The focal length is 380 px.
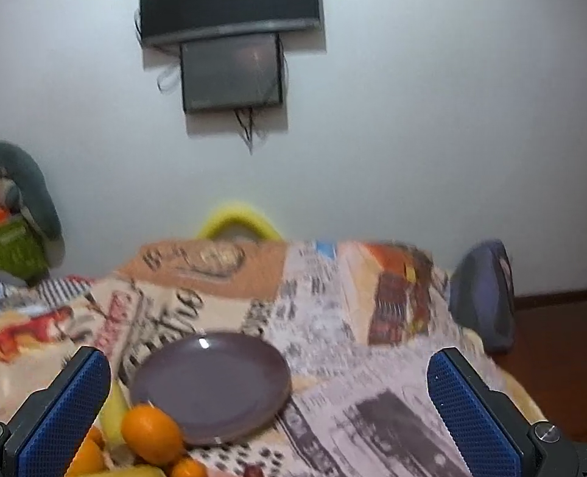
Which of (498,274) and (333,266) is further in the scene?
(498,274)

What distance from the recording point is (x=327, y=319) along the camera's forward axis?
0.586 meters

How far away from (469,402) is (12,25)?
7.153 feet

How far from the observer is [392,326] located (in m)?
0.548

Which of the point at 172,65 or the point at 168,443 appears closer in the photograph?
the point at 168,443

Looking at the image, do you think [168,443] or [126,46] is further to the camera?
[126,46]

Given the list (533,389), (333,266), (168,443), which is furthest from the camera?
(533,389)

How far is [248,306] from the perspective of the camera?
2.117 ft

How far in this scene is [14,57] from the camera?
132.2 cm

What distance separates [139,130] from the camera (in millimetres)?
1443

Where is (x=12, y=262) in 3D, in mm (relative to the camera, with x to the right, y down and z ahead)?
(-1231, 101, 1323)

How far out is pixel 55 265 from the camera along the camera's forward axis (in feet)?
5.311

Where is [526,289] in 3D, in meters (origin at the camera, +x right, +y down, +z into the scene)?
(1.181, 0.248, 1.632)

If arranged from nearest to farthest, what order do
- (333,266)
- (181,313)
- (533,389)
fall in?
(181,313) < (333,266) < (533,389)

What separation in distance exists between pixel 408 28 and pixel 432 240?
89.6 cm

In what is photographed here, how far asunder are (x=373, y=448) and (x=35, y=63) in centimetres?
194.9

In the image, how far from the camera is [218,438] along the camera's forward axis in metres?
0.331

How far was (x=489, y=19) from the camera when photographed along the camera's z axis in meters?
1.267

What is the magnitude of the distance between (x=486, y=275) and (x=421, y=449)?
1.220 m

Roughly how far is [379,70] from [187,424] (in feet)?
4.590

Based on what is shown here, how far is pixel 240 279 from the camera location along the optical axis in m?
0.728

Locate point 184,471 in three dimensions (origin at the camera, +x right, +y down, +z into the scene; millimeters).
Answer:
(-95, 208, 281)

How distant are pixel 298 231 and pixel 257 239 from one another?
0.174 metres
